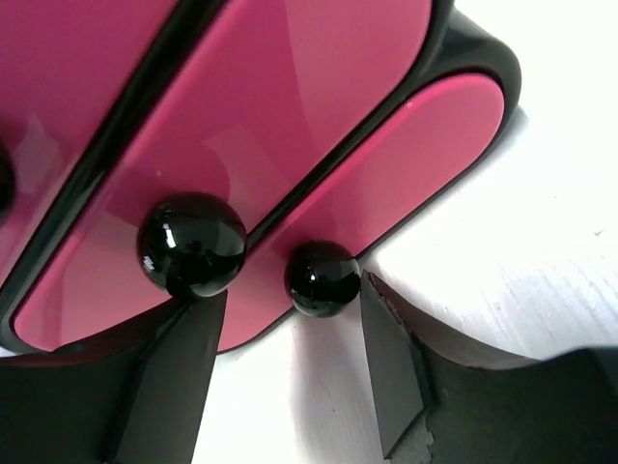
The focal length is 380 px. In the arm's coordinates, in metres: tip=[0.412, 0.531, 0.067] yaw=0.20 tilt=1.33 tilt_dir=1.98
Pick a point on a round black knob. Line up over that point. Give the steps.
Round black knob: at (191, 242)
Spot straight below the gripper: (293, 279)
Gap right in the image ≈ 0.015 m (as if seen from straight overhead; perspective puts the point's pixel left of the landing spot)
Gap up in the image ≈ -0.004 m
Image right, in the arm's axes = (cos(yaw), sin(yaw)) = (cos(0.20), sin(0.20)) = (0.980, 0.199)
Image up, in the arm's axes = (-sin(yaw), cos(yaw)) = (-0.199, 0.980)
Move = gap right × image right + gap up × image up = 0.015 × (0.980, 0.199) + (-0.004) × (-0.199, 0.980) = (0.015, -0.001) m
Target = tip + move = (0.412, 0.531) + (0.015, -0.001) = (0.427, 0.530) m
Length of the move = √(0.015² + (-0.001)²) = 0.015 m
Lined up before the move (within 0.02 m)? 0.015 < 0.02, so yes
